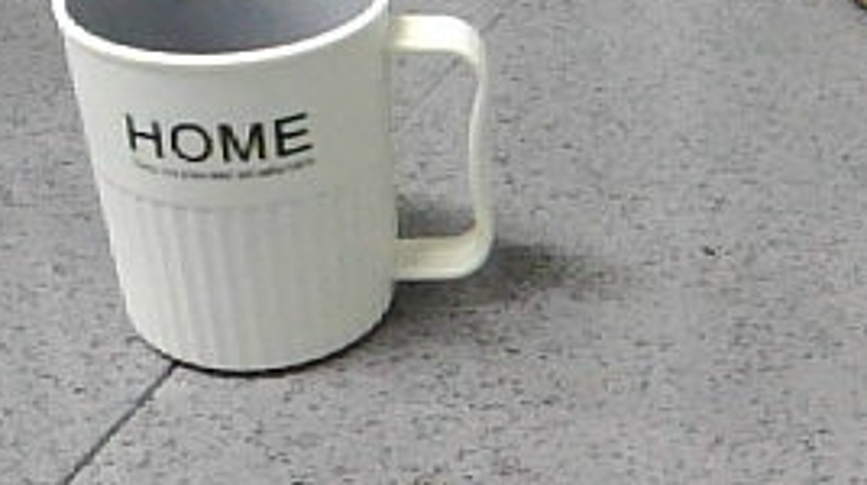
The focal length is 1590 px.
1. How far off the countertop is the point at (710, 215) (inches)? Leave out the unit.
0.0
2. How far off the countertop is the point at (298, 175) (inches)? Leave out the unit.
2.4
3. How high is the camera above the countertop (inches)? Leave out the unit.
10.6
